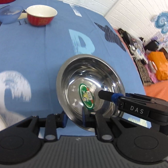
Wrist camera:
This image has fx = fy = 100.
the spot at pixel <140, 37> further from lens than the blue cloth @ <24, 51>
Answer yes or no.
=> Yes
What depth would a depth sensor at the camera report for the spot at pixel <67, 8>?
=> 42.0cm
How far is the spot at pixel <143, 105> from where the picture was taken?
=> 10.4cm
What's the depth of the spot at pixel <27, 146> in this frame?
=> 4.3cm
